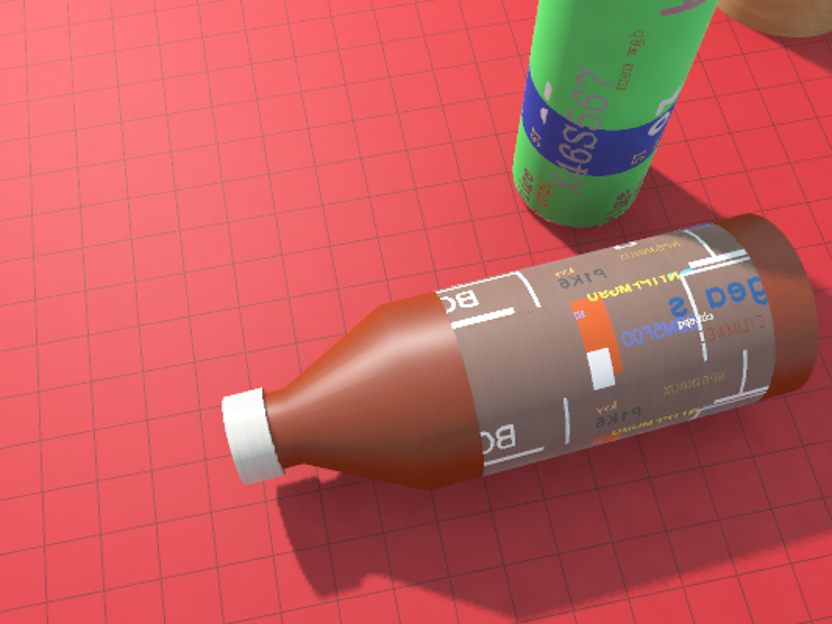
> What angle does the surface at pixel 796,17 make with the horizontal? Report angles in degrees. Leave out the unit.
88
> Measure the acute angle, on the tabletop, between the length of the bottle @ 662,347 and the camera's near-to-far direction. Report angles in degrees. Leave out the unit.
77
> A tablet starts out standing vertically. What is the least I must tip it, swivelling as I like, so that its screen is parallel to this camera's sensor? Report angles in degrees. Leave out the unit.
65
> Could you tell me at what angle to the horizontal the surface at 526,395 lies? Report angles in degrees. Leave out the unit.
35
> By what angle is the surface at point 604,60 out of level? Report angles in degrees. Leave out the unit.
90
